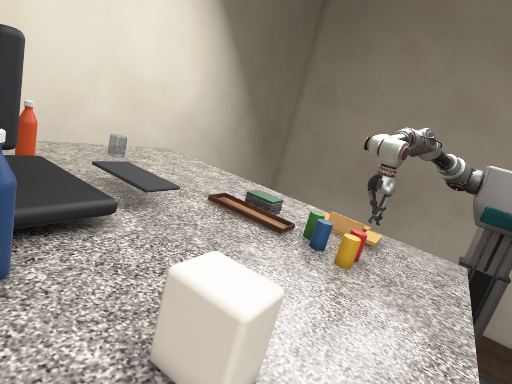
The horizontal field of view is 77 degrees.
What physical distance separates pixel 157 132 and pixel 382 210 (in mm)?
1635

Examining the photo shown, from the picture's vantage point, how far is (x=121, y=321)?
19.64 inches

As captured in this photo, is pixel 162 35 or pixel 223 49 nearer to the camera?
pixel 162 35

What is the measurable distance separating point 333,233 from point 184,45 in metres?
1.658

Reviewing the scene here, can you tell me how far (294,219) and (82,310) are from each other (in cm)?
86.4

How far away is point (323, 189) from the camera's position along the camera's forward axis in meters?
3.627

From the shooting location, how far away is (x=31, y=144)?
3.571ft

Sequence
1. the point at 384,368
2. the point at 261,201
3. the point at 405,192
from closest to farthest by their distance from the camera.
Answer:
the point at 384,368 < the point at 261,201 < the point at 405,192

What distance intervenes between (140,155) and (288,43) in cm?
219.1

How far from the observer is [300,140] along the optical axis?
3.731 meters

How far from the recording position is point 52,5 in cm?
146.2

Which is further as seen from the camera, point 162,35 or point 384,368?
point 162,35

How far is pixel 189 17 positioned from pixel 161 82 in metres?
0.464

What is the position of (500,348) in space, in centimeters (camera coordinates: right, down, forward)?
(212.4, 135.9, 278.2)

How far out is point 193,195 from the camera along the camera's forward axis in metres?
1.210

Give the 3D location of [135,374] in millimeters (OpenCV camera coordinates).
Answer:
(-157, 237, 416)

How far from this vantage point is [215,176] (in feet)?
5.255

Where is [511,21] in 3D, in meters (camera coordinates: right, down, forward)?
(2.122, -1.416, 2.660)

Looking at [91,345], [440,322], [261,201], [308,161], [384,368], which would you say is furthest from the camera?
[308,161]

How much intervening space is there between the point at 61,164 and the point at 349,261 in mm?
1043

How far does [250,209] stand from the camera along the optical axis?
3.925 ft

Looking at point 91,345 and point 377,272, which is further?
point 377,272

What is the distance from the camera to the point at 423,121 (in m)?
3.053
